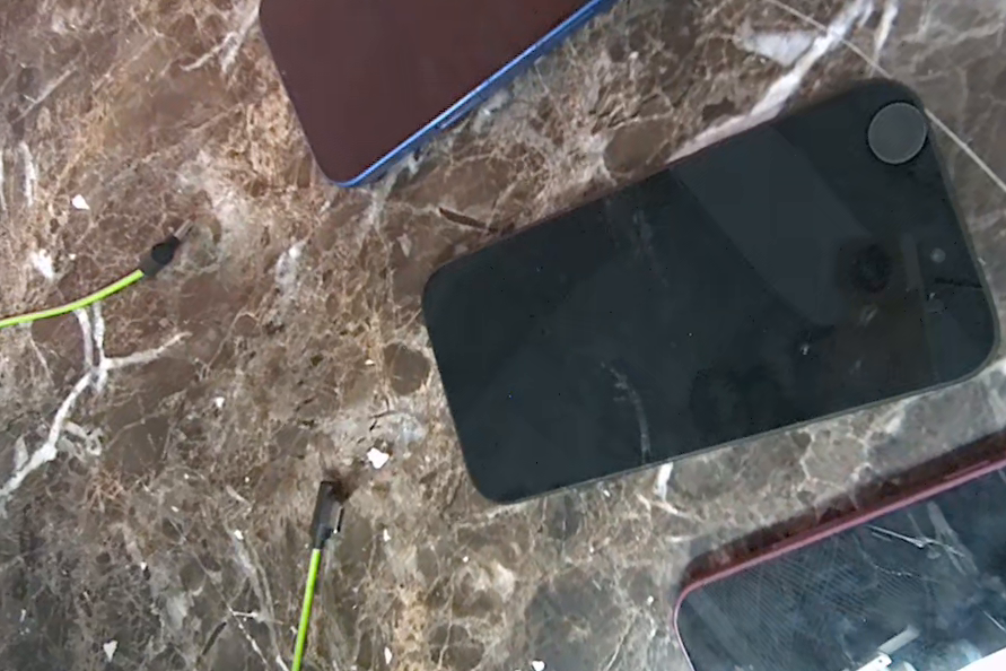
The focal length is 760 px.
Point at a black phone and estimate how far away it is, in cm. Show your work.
Position in the image: (767, 289)
Opposite edges: (446, 394), (958, 215)
Size in the image = sqrt((958 - 446)^2 + (394 - 215)^2) = 542 px
True size: about 14.6 cm
Depth = focal length * true size / size in the image = 760 * 14.6 / 542 = 20.5 cm
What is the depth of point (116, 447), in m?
0.294
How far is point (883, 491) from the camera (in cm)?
19.7
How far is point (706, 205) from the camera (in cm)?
20.3
